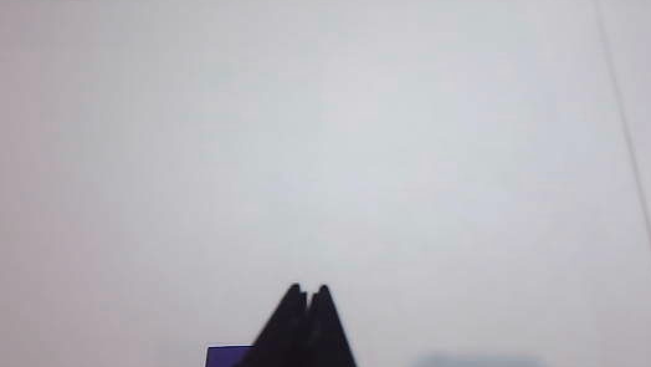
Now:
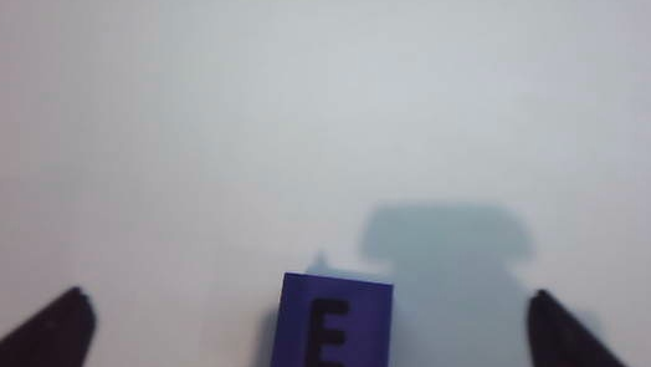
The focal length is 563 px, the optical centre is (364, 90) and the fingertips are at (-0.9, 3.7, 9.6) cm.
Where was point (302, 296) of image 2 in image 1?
[219, 364]
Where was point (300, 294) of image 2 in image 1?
[217, 362]
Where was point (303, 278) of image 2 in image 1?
[220, 349]
